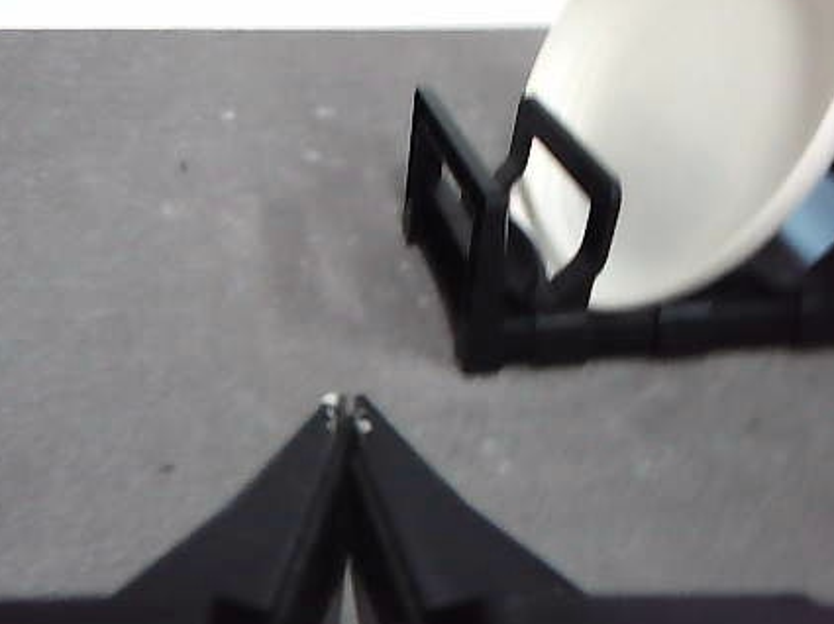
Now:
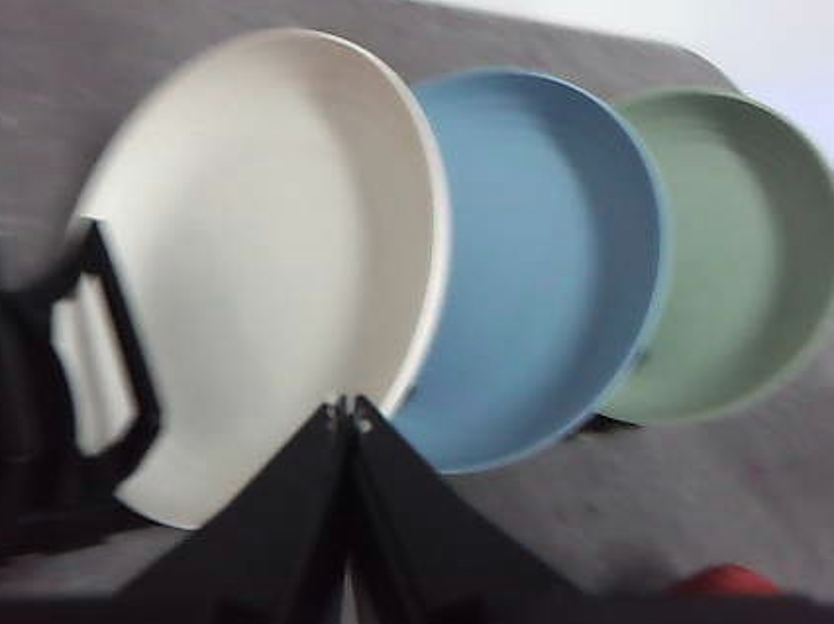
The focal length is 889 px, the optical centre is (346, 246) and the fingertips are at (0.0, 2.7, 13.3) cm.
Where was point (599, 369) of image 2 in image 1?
out of view
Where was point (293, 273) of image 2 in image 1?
[734, 88]
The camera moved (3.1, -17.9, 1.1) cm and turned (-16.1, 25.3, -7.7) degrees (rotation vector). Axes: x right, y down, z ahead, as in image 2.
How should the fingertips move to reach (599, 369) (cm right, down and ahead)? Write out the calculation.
In image 1: out of view, so can't triangulate
Estimated depth ≈ 37.4 cm
Right of the camera = (x - centre x) × depth / focal length = (599 - 346) × 37.4 / 889 = 10.6 cm
Down from the camera = (y - centre y) × depth / focal length = (369 - 246) × 37.4 / 889 = 5.2 cm
From the fingertips = (right, down, depth) - fingertips = (10.6, 5.2, 37.4) - (0.0, 2.7, 13.3) = (10.6, 2.5, 24.1) cm
Between the fingers? no
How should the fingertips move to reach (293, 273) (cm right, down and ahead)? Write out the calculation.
In image 1: (734, 88)
Lens distortion: small
With the camera's turn undone = (734, 88) rotated by (16.1, -25.3, 7.7) degrees = (366, -136)
Parallax in y = -136 - 273 = -409 px
Pixels from centre = -136 - 246 = -382 px
Depth = (focal length × move down - pixels from centre × move ahead) / parallax = (889 × (-17.9) - (-382) × 1.1) / (-409) = (-15913.1 - (-420.2)) / (-409) = -15492.9 / (-409) = 37.9 cm
Right of the camera = (x - centre x) × depth / focal length = (293 - 346) × 37.9 / 889 = -2.3 cm
Down from the camera = (y - centre y) × depth / focal length = (273 - 246) × 37.9 / 889 = 1.2 cm
From the fingertips = (right, down, depth) - fingertips = (-2.3, 1.2, 37.9) - (0.0, 2.7, 13.3) = (-2.3, -1.5, 24.6) cm
Between the fingers? no
